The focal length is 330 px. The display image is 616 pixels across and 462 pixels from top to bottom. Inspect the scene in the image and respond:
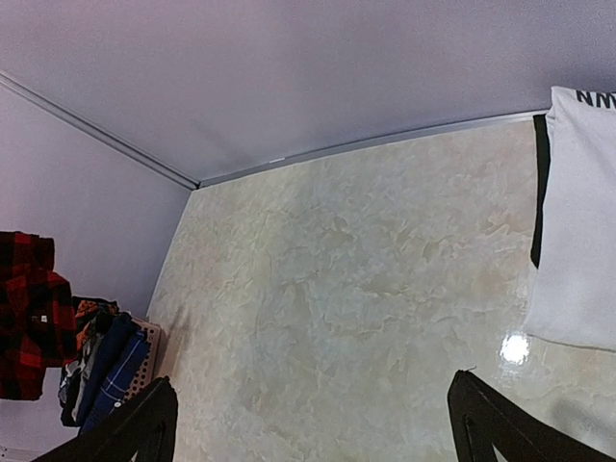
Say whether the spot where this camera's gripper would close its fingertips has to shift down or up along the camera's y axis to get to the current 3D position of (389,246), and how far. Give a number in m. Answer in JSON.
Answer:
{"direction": "up", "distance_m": 0.035}

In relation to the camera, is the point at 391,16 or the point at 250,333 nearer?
the point at 391,16

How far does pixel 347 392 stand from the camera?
29.7 cm

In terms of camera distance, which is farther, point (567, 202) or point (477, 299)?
point (477, 299)

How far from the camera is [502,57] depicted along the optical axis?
0.778ft

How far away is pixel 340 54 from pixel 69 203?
0.75 metres

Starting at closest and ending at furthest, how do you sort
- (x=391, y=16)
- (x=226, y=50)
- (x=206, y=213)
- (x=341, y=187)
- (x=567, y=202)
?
(x=567, y=202) < (x=391, y=16) < (x=226, y=50) < (x=341, y=187) < (x=206, y=213)

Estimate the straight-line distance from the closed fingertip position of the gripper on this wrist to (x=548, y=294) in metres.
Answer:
0.19

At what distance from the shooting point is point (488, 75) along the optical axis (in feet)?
0.87

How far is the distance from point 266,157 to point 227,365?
38.1 cm

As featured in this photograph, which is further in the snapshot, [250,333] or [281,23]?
[250,333]

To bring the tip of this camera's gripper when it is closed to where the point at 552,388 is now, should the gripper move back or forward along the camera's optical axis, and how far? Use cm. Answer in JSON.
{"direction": "forward", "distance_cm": 8.0}

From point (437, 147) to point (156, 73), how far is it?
16.54 inches

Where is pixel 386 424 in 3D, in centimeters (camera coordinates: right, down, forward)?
(6.9, 17.5, 25.5)

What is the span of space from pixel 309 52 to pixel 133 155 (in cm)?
65.4

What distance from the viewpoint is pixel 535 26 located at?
191 millimetres

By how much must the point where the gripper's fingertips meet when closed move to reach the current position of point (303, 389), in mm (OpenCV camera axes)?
(-8, 124, 243)

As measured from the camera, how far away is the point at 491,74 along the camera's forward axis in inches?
10.35

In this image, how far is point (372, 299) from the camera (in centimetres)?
32.5

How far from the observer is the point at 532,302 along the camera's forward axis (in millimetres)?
194

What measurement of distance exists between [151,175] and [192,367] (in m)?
0.56

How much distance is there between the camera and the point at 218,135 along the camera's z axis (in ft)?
1.91

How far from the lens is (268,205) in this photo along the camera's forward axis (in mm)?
542

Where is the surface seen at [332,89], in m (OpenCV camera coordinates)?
(0.028, -0.170, 0.373)

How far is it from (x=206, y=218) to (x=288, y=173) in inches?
10.70

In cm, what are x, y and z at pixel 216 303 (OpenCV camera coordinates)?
(-15.9, 12.6, 53.6)

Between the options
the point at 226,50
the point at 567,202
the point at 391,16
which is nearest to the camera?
the point at 567,202
